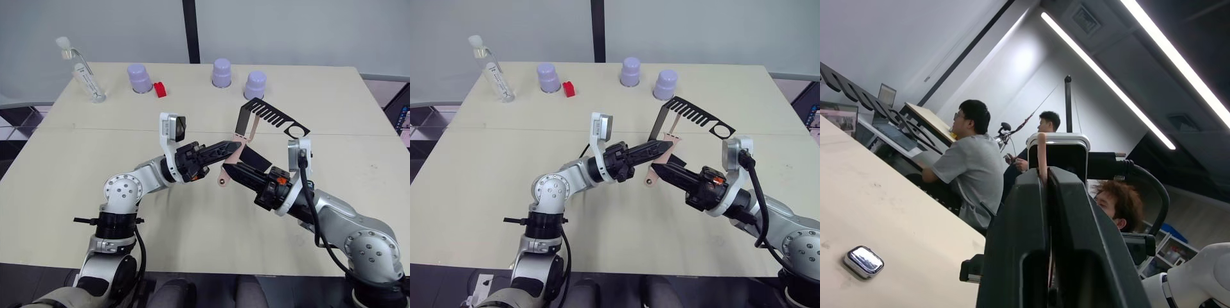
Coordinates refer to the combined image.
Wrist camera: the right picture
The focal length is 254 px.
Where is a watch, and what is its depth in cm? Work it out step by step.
Location: (864, 261)
Edge pixels: (849, 250), (877, 273)
Span in pixels = √((877 − 849)² + (273 − 250)²) = 36 px
Real span ≈ 3.8 cm
Distance = focal length × real span ÷ span in pixels = 254 × 3.8 ÷ 36 = 26.8 cm
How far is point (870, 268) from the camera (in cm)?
26.5
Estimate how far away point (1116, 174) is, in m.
0.185
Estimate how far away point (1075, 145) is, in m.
0.182
